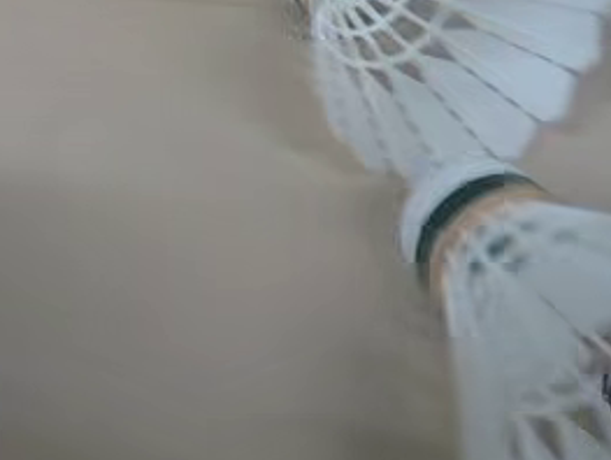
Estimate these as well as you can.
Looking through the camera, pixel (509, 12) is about 8 inches away.
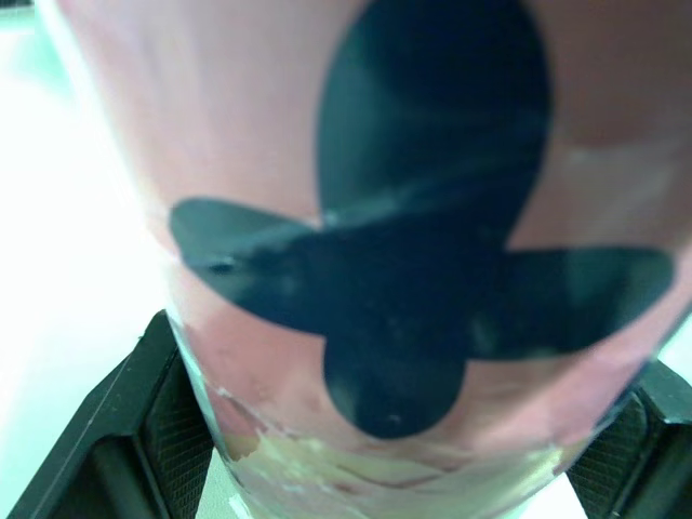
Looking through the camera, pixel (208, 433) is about 3 inches away.
